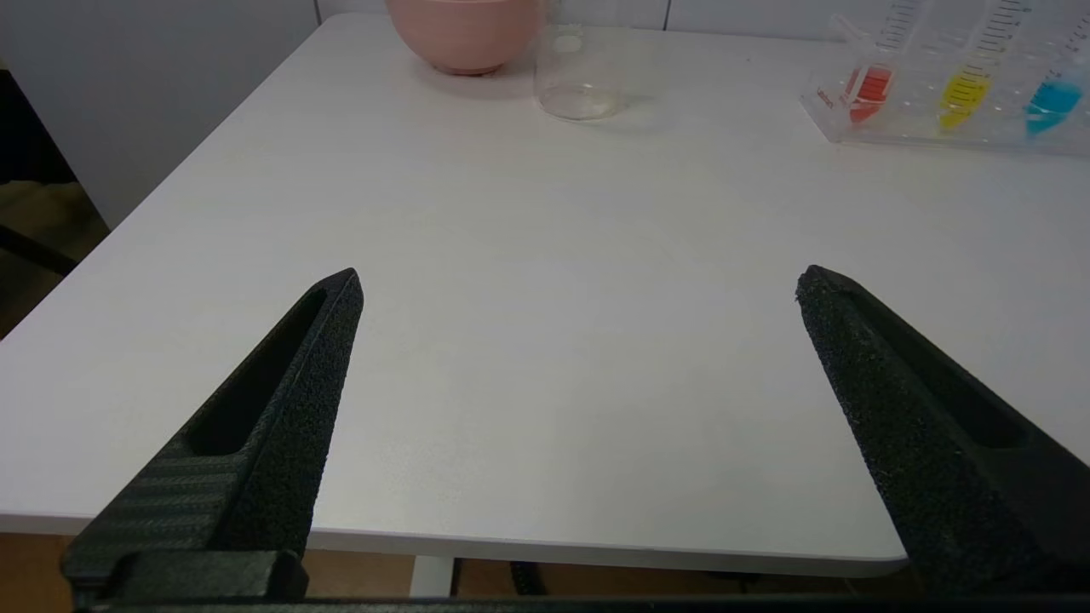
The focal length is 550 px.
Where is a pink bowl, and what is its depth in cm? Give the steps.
Location: (467, 35)
Opposite edges: (401, 37), (532, 37)
Span in the image = 532 - 401 = 131 px
Actual span ≈ 11.6 cm
Distance = focal length × actual span / span in the image = 550 × 11.6 / 131 = 48.7 cm
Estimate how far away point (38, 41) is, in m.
0.671
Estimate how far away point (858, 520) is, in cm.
21.6
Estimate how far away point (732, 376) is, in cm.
26.7
